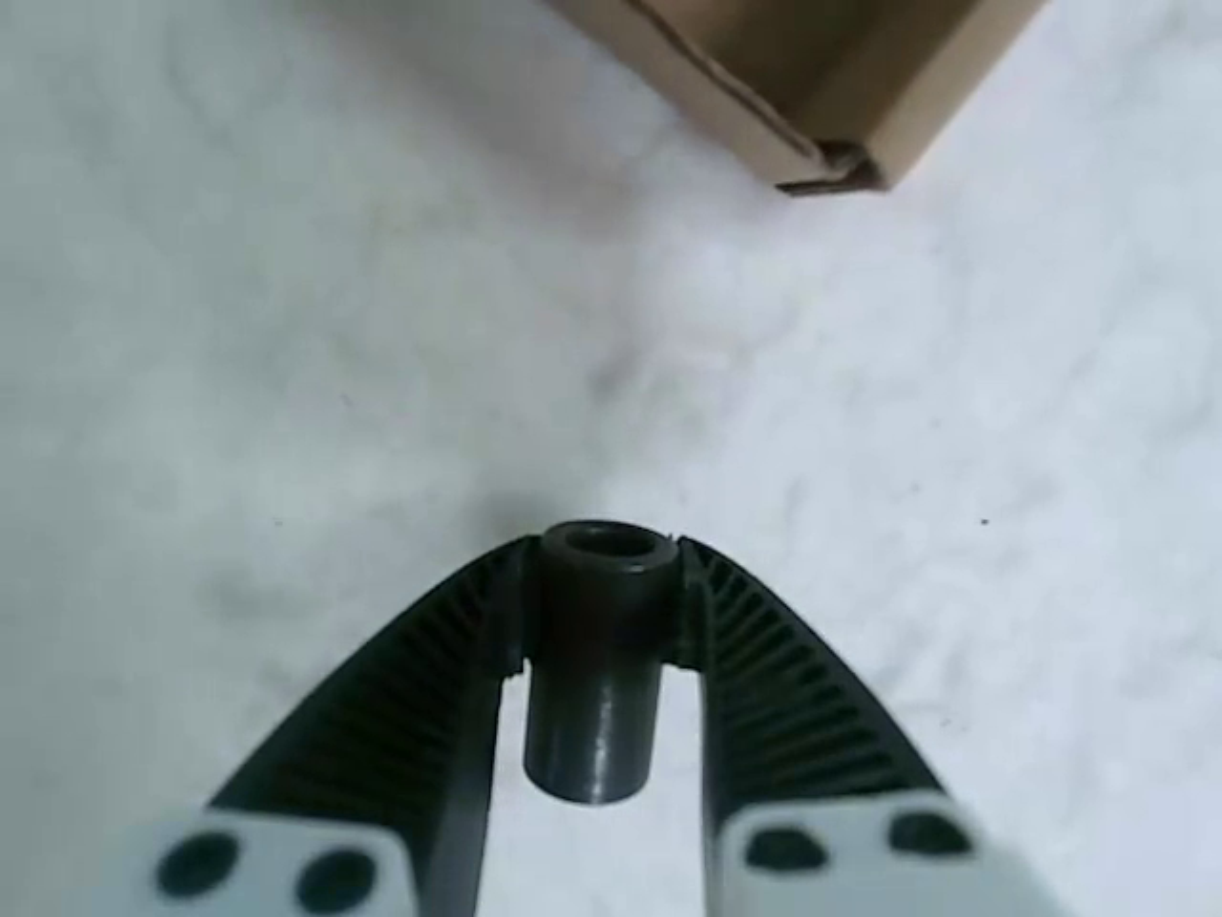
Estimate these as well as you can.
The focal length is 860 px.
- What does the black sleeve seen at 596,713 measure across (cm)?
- 1.9 cm
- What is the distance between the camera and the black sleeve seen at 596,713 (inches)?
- 4.7 in
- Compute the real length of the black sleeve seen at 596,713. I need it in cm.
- 4.0 cm
